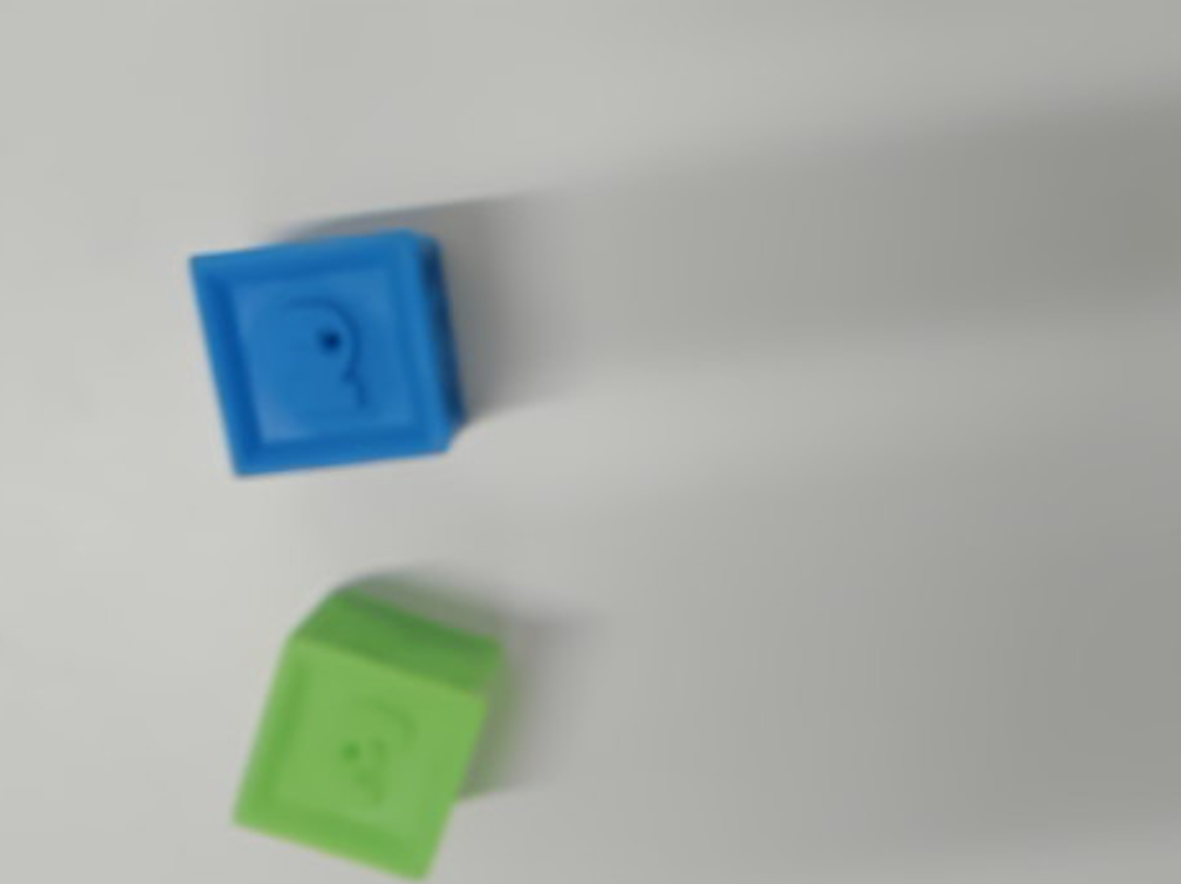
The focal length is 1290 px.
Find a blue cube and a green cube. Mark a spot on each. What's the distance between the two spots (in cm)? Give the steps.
Blue cube: at (329, 331), depth ≈ 31.8 cm
Green cube: at (375, 711), depth ≈ 33.9 cm
Offset across the image ≈ 9.5 cm
Depth offset = 33.9 - 31.8 = 2.1 cm
Straight-line distance = sqrt(offset across the image^2 + depth offset^2) = sqrt(9.5^2 + 2.1^2) = 9.7 cm
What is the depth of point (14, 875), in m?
0.40
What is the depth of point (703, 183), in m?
0.36
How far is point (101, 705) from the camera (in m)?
0.39
